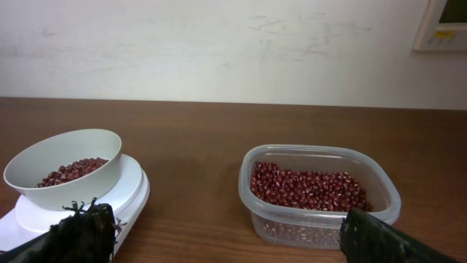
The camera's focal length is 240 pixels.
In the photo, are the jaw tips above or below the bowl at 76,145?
below
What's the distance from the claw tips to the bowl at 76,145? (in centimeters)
31.9 centimeters
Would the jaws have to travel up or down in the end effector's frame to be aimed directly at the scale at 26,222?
down
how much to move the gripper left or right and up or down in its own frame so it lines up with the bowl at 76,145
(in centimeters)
left by 21.8 centimeters, down by 8.4 centimeters
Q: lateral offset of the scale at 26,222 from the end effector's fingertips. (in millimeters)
left by 225 millimeters
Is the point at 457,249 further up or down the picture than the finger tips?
down
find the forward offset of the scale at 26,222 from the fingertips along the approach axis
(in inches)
4.7 inches
